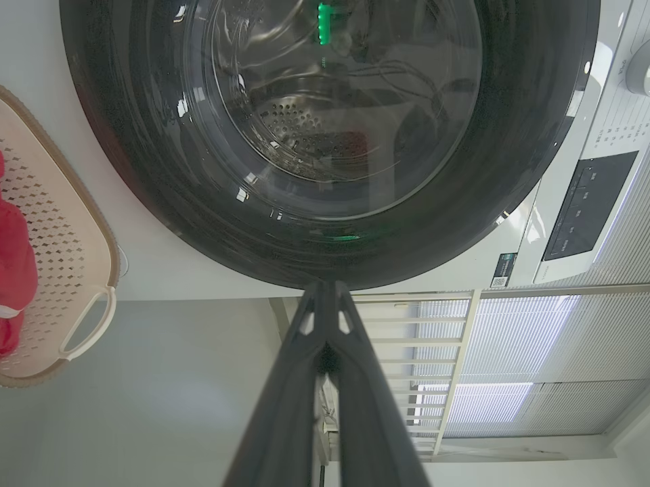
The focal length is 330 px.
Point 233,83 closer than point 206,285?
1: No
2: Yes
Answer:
2
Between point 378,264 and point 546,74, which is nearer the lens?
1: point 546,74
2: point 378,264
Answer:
1
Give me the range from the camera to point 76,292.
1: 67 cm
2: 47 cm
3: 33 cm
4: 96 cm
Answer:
2
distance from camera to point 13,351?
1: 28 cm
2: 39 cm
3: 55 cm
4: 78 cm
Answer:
2
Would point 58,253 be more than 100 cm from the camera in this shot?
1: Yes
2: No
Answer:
2
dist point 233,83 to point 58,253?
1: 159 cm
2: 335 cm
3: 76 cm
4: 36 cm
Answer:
4
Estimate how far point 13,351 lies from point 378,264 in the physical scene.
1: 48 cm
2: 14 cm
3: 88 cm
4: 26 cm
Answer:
1
